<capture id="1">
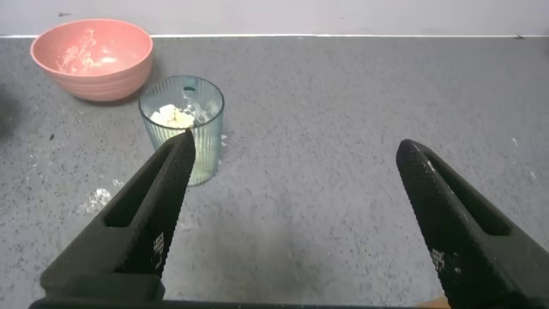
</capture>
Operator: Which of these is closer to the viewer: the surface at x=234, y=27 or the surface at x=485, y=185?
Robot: the surface at x=485, y=185
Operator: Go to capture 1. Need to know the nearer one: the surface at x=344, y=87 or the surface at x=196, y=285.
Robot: the surface at x=196, y=285
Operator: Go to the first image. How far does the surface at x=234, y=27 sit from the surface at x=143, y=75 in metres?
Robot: around 0.258 meters
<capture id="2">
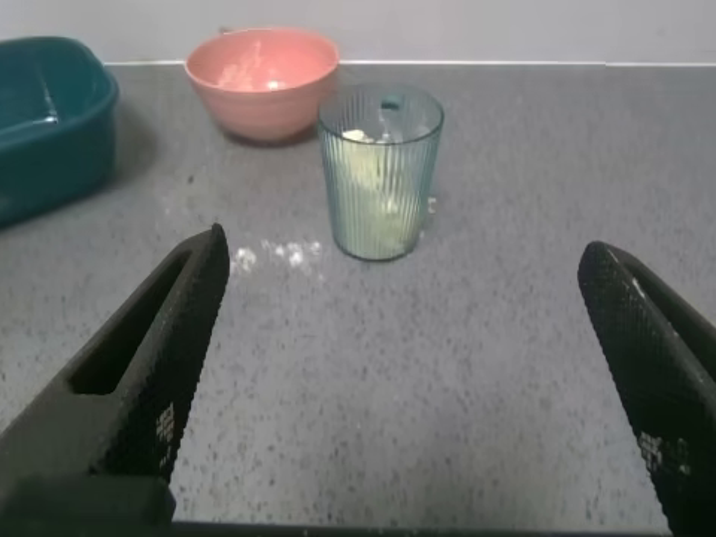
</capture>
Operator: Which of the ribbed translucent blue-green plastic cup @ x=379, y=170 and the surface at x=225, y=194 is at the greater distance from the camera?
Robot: the surface at x=225, y=194
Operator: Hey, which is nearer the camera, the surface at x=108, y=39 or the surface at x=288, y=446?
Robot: the surface at x=288, y=446
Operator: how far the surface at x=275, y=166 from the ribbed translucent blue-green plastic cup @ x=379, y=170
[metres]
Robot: around 0.186 meters
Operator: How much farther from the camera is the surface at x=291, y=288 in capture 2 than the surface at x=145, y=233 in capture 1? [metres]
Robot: 0.284 meters
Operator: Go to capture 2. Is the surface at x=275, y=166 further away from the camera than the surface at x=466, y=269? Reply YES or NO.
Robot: YES
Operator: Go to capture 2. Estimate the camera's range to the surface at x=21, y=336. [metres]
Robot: around 0.331 meters
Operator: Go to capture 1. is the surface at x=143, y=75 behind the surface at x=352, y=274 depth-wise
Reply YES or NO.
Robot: YES
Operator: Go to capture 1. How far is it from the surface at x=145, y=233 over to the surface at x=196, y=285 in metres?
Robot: around 0.231 meters
